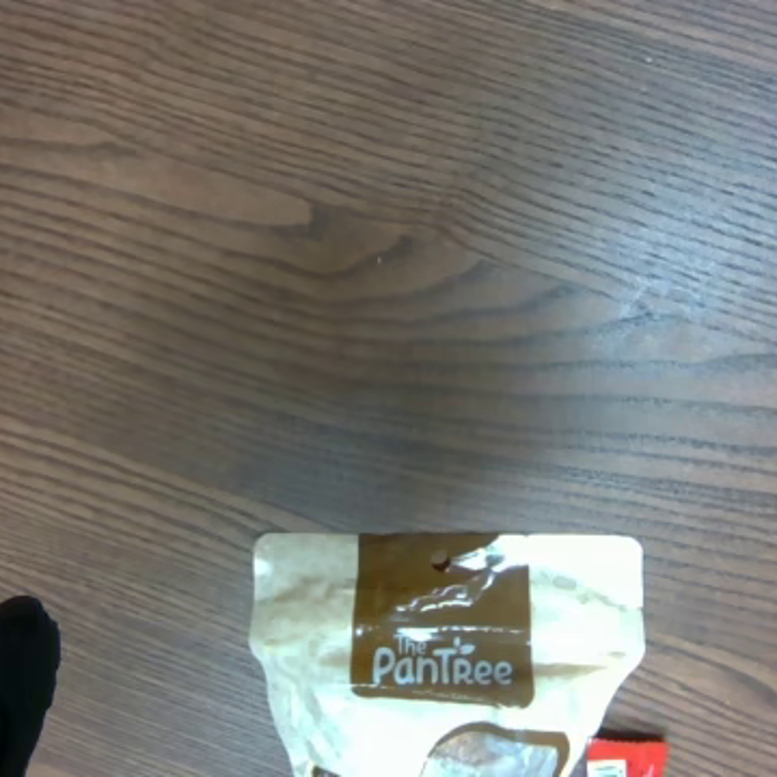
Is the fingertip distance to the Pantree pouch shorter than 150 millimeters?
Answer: No.
